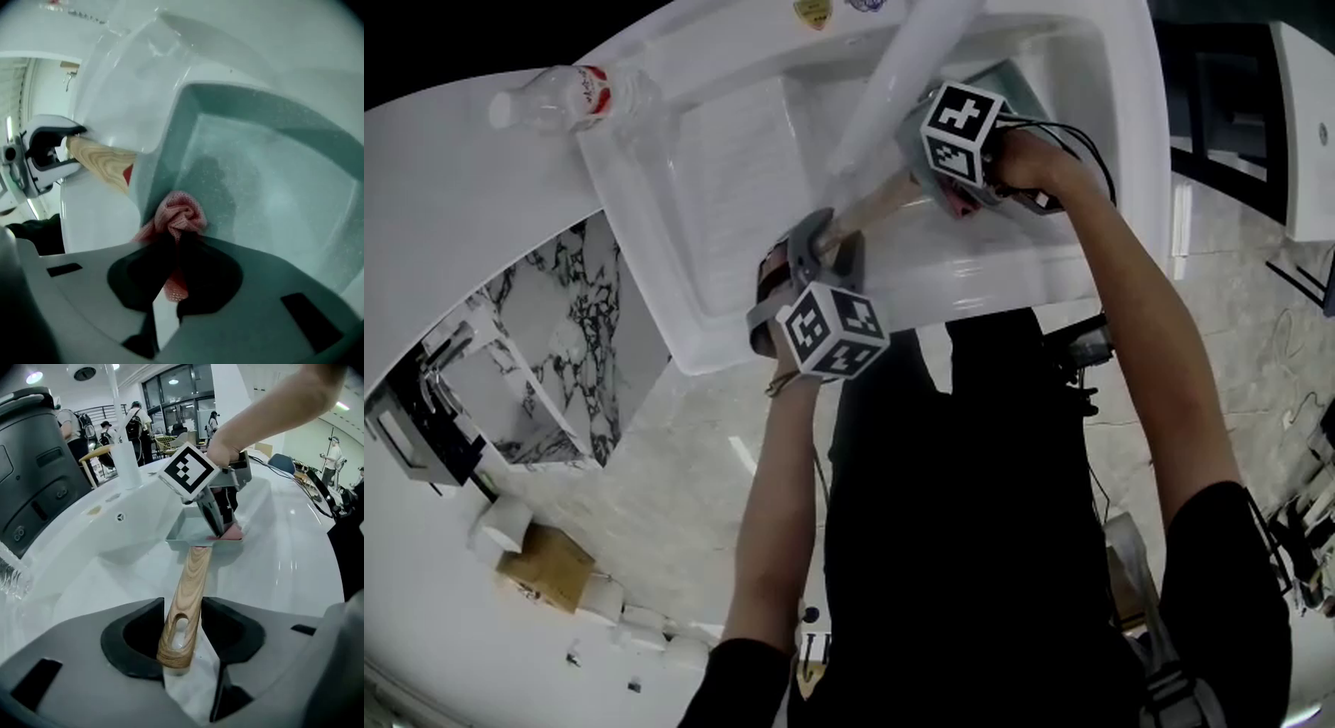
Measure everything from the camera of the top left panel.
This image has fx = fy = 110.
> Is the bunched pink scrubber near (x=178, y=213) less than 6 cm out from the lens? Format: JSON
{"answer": false}
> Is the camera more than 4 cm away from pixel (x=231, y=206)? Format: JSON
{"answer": true}
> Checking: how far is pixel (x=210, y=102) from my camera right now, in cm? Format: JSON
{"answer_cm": 7.3}
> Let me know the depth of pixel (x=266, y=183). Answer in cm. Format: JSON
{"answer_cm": 7.5}
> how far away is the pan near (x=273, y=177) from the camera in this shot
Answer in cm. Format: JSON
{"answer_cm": 7.2}
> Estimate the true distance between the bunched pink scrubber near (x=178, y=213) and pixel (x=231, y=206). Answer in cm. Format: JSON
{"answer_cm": 4.9}
